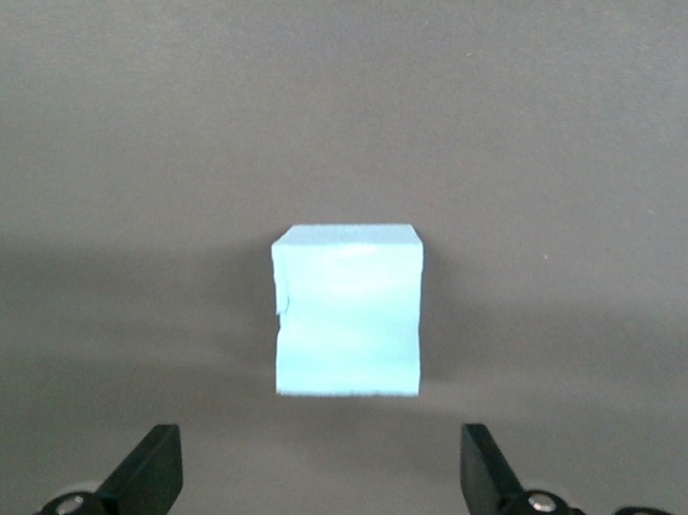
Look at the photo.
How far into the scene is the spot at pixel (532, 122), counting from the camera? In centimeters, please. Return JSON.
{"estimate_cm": 22.5}
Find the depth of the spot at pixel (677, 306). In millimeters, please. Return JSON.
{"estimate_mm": 242}
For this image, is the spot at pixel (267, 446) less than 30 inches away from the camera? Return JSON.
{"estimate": true}
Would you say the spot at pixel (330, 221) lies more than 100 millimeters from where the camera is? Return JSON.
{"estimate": true}
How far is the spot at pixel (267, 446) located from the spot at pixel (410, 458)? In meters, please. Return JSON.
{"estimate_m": 0.079}
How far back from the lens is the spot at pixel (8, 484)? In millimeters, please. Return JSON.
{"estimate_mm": 266}
